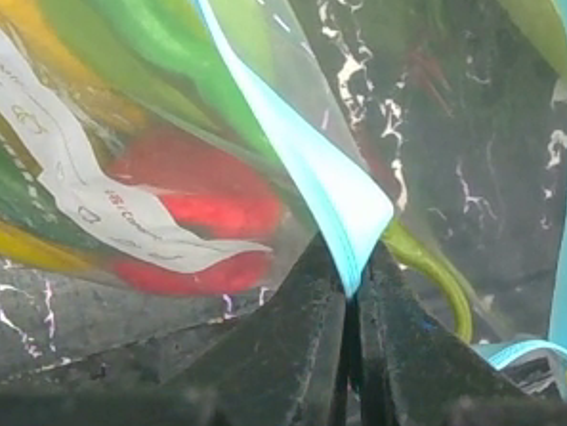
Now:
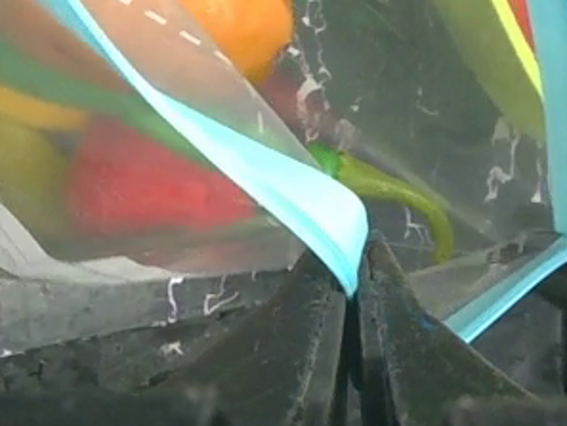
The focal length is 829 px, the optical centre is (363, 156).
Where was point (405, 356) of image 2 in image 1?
on the gripper
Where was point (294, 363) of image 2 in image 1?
on the gripper
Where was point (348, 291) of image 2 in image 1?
on the gripper
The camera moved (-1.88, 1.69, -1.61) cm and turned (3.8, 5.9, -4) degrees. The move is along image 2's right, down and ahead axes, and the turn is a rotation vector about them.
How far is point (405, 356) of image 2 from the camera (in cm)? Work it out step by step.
Same point in image 1: it moves with the camera, so can't triangulate
Estimated depth ≈ 8.9 cm
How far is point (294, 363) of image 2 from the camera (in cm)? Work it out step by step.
Same point in image 1: it moves with the camera, so can't triangulate
Estimated depth ≈ 8.7 cm
